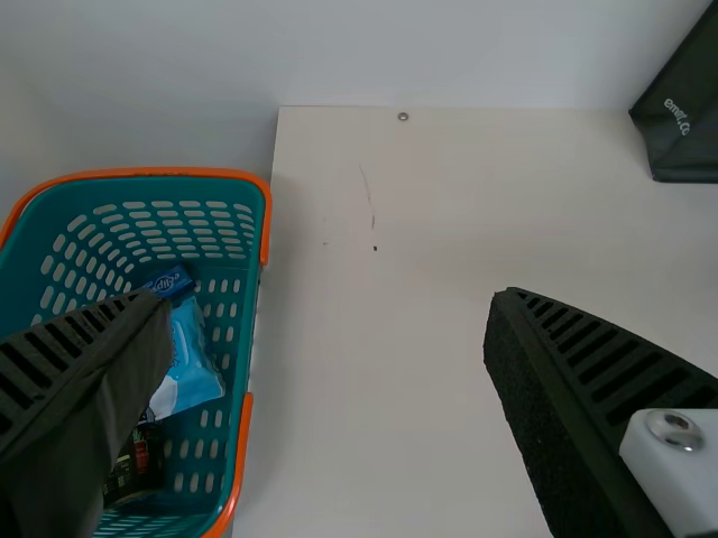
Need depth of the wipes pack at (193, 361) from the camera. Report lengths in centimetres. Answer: 52.3 centimeters.
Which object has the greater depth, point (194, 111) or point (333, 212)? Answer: Point (194, 111).
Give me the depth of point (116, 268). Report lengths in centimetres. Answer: 58.7 centimeters.
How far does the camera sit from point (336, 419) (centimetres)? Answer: 41.7 centimeters.
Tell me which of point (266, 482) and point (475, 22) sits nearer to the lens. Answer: Point (266, 482).
